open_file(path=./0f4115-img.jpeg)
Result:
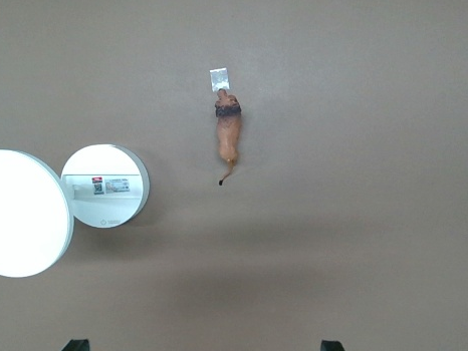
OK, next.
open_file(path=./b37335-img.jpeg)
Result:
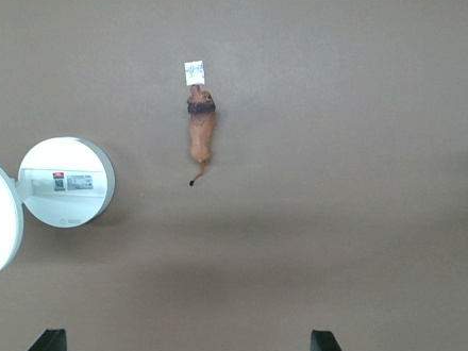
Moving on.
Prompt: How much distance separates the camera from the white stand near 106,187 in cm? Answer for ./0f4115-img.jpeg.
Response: About 54.9 centimeters from the camera.

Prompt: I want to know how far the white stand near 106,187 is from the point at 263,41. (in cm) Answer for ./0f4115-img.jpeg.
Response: Approximately 29.9 centimeters.

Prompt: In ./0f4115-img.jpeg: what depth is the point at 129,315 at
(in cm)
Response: It's about 59.4 centimeters away.

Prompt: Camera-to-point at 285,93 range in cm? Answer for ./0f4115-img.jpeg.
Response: 55.7 centimeters from the camera.

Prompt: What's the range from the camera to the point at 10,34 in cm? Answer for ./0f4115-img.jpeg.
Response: Its depth is about 55.8 centimeters.

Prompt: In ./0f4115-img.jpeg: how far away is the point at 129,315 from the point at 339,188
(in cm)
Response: I get 37.7 centimeters.

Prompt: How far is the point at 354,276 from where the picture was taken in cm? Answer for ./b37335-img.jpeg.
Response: The point at 354,276 sits about 57.8 centimeters away.

